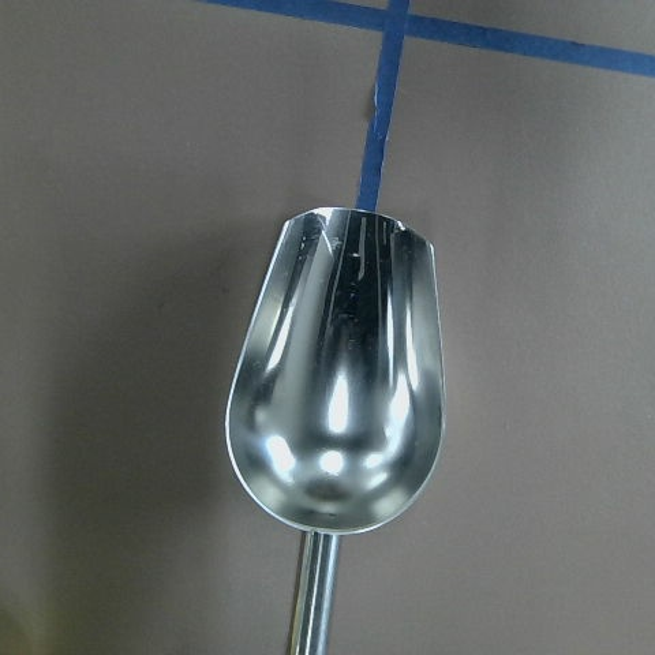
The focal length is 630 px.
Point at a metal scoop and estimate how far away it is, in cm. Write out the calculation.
Pixel: (336, 396)
Opposite edges: (227, 431), (441, 431)
Apparent span = 441 - 227 = 214 px
Actual span ≈ 9.7 cm
Distance from the camera = focal length × actual span / apparent span = 630 × 9.7 / 214 = 28.6 cm
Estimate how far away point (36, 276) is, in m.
0.308
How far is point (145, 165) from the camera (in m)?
0.303
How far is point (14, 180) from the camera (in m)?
0.302
